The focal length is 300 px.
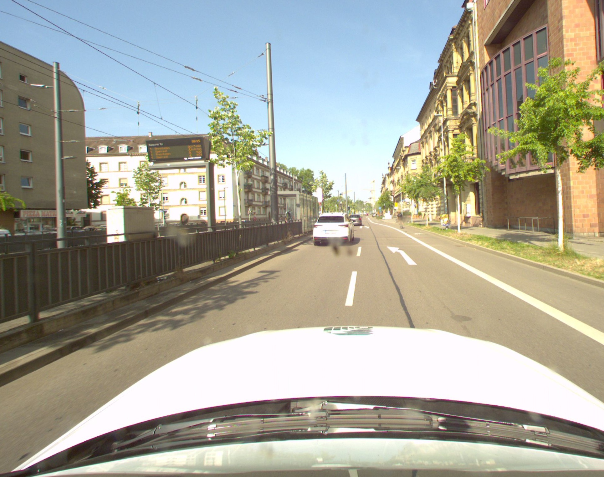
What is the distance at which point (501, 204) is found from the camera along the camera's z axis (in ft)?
63.1

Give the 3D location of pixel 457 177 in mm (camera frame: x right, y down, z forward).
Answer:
(9513, -3655, 17146)

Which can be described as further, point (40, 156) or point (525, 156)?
point (40, 156)

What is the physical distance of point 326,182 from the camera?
30.8m

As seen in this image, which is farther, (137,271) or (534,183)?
(534,183)

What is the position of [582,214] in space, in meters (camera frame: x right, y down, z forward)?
(11.81, -0.94, 11.19)

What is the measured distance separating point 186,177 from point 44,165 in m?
26.8

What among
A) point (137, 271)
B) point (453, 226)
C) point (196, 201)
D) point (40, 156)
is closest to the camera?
point (137, 271)

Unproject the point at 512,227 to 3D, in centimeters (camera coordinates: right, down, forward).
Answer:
(1402, -65, 1841)

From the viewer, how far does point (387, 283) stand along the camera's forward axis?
6.56 metres

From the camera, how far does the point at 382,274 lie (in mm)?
7346

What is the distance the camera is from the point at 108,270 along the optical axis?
207 inches

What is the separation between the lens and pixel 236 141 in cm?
1206

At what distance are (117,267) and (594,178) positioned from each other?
1640cm

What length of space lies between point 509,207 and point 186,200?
57.5 meters

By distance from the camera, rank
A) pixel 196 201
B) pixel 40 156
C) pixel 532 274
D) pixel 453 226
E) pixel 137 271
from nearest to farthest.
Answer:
pixel 137 271
pixel 532 274
pixel 453 226
pixel 40 156
pixel 196 201

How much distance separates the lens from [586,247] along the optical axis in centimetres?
878

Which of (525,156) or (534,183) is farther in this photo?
(534,183)

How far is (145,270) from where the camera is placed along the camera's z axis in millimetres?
5944

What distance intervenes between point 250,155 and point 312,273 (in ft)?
18.4

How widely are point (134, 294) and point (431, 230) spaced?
853 inches

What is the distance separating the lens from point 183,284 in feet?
22.2

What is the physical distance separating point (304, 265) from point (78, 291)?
552 centimetres
